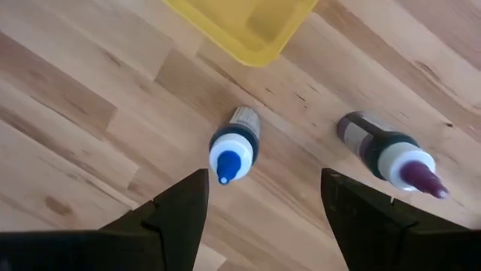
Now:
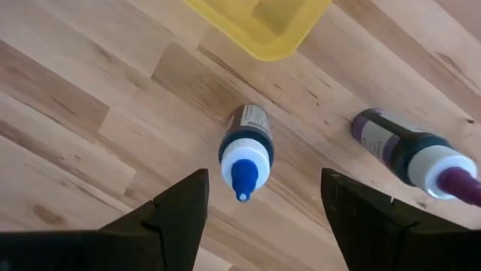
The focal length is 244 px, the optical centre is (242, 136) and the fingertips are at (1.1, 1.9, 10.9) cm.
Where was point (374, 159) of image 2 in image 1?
[356, 158]
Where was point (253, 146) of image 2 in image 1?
[238, 140]
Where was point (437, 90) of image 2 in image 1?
[417, 96]
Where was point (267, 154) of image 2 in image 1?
[251, 148]
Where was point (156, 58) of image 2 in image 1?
[159, 63]
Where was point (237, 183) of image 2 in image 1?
[220, 170]
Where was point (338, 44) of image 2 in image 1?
[323, 52]
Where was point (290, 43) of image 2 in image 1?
[275, 51]
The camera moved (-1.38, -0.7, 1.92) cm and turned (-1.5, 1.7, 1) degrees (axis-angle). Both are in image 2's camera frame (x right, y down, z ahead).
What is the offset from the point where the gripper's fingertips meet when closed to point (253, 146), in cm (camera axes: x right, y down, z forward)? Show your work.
Match in image 1: (238, 140)
Lens distortion: small
Without the rotation = (238, 140) rotated by (1.5, -1.7, -1) degrees = (231, 134)
Disparity in x = 231 − 253 = -22 px
Pixels from centre = 231 − 242 = -11 px
Depth = (focal length × move right − pixels from centre × move ahead) ÷ disparity = (244 × (-1.38) − (-11) × 1.92) ÷ (-22) = (-336.72 − (-21.12)) ÷ (-22) = -315.6 ÷ (-22) = 14.3 cm
Right of the camera = (x − centre x) × depth ÷ focal length = (253 − 242) × 14.3 ÷ 244 = 0.6 cm
Down from the camera = (y − centre y) × depth ÷ focal length = (146 − 136) × 14.3 ÷ 244 = 0.6 cm
From the fingertips = (right, down, depth) − fingertips = (0.6, 0.6, 14.3) − (1.1, 1.9, 10.9) = (-0.5, -1.3, 3.4) cm
Would closing now pinch that exact spot? no
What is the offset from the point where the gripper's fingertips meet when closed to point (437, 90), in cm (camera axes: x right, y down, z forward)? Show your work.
Match in image 1: (417, 96)
Lens distortion: small
Without the rotation = (417, 96) rotated by (1.5, -1.7, -1) degrees = (406, 87)
Disparity in x = 406 − 437 = -31 px
Pixels from centre = 406 − 242 = 164 px
Depth = (focal length × move right − pixels from centre × move ahead) ÷ disparity = (244 × (-1.38) − 164 × 1.92) ÷ (-31) = (-336.72 − 314.88) ÷ (-31) = -651.6 ÷ (-31) = 21.0 cm
Right of the camera ≈ 17.0 cm
Down from the camera ≈ -4.0 cm
From the fingertips = (right, down, depth) − fingertips = (17.0, -4.0, 21.0) − (1.1, 1.9, 10.9) = (15.9, -5.9, 10.1) cm
Would closing now pinch that exact spot? no
